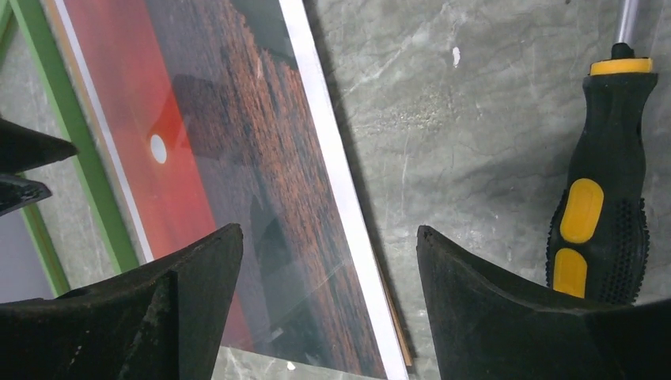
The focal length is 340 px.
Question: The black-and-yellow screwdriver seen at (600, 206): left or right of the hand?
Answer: Right.

